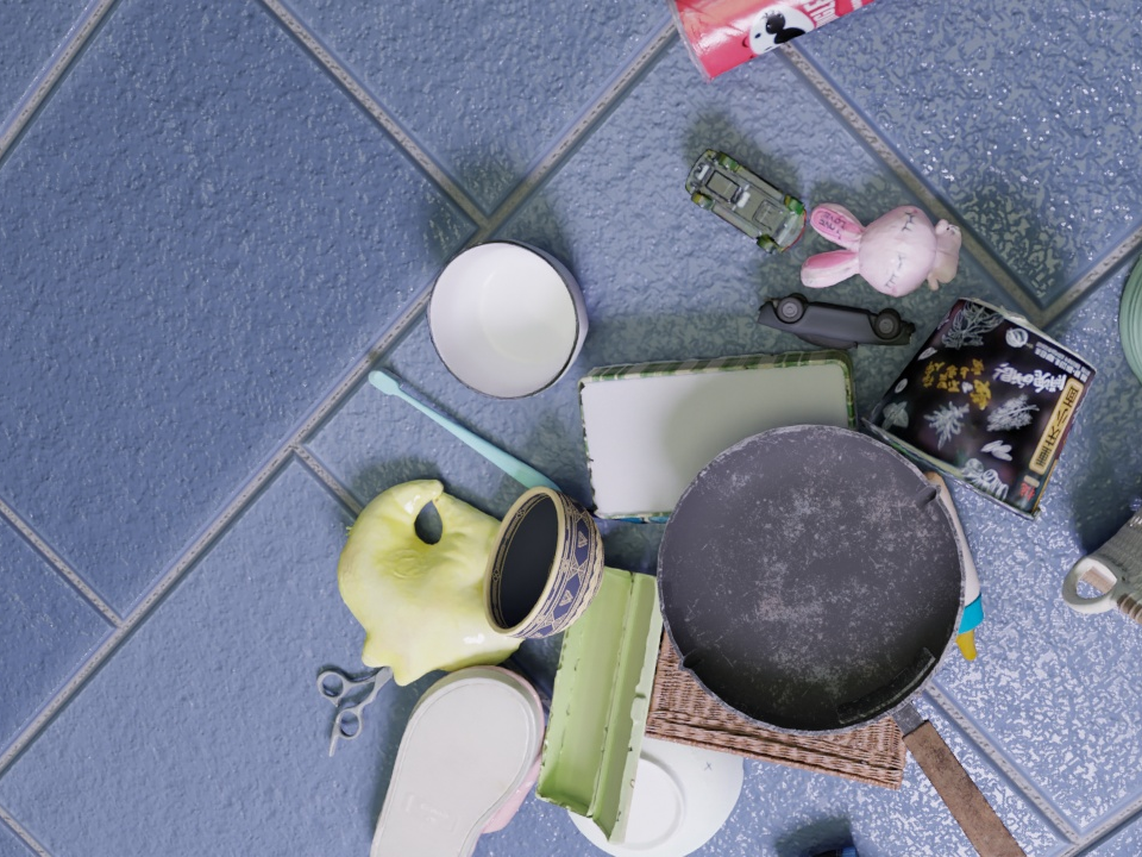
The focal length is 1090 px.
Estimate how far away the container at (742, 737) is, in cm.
80.8
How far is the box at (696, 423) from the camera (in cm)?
81.3
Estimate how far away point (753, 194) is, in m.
0.759
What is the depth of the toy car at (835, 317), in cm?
78.1
